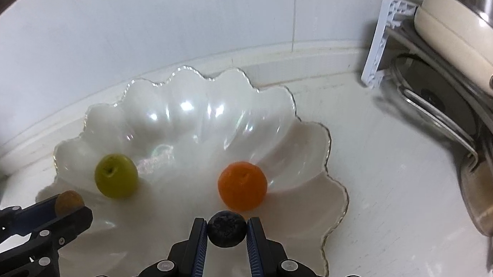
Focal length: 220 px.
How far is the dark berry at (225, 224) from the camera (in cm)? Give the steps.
True size: about 2.1 cm
Endpoints: (224, 210), (228, 247)
Size in pixels = sqrt((228 - 224)^2 + (247 - 210)^2) = 37 px
Distance = focal length * true size / size in pixels = 220 * 2.1 / 37 = 12.5 cm
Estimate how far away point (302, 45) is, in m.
0.287
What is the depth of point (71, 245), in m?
0.167
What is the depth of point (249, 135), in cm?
23.6
